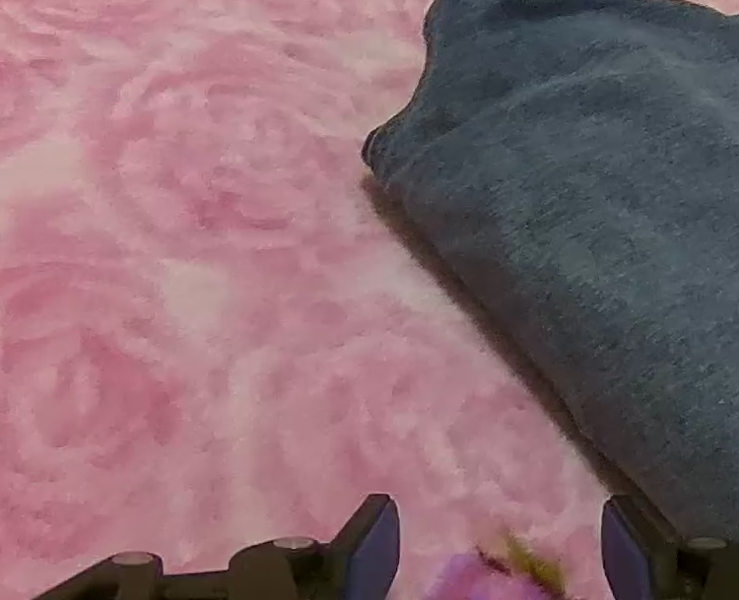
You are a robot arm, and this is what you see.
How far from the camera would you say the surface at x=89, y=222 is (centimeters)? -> 22
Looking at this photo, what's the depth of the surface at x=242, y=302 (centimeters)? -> 22
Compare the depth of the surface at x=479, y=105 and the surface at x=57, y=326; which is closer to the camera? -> surface at x=57, y=326
